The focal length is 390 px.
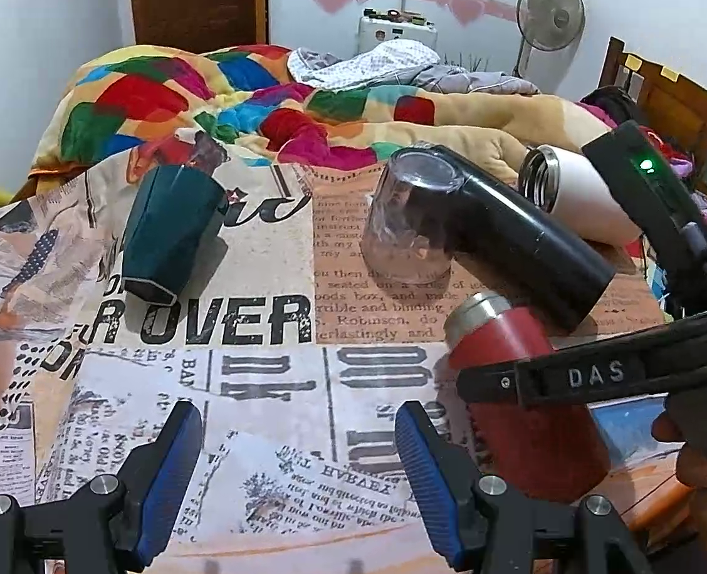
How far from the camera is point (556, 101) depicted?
2.108 feet

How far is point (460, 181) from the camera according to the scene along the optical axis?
252mm

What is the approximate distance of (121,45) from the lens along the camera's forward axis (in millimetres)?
1932

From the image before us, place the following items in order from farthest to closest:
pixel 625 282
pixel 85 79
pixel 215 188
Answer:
pixel 85 79, pixel 625 282, pixel 215 188

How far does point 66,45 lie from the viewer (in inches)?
50.38

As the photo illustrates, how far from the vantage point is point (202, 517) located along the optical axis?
0.537 feet

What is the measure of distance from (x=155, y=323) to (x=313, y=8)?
205.6 cm

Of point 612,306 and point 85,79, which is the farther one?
point 85,79

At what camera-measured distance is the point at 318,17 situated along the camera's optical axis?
1687 millimetres

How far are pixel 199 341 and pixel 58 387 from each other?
6.36 inches

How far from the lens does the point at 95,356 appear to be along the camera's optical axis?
220mm

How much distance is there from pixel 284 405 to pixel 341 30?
2.116 metres

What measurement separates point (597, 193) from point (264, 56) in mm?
912

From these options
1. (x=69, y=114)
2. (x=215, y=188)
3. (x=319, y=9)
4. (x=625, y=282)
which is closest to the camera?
(x=215, y=188)

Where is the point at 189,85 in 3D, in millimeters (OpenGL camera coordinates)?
(-321, 425, -666)

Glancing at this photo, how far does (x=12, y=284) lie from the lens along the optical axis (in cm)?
33.0

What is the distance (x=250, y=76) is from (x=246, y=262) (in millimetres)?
763

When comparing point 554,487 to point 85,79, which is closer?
point 554,487

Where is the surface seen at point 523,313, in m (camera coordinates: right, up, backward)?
(0.099, -0.014, -0.208)

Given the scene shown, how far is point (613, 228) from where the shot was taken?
1.070 feet

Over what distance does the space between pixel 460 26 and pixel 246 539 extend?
2354 millimetres

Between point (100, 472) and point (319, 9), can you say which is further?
point (319, 9)

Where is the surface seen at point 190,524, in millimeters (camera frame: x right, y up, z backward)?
(-82, -124, -160)
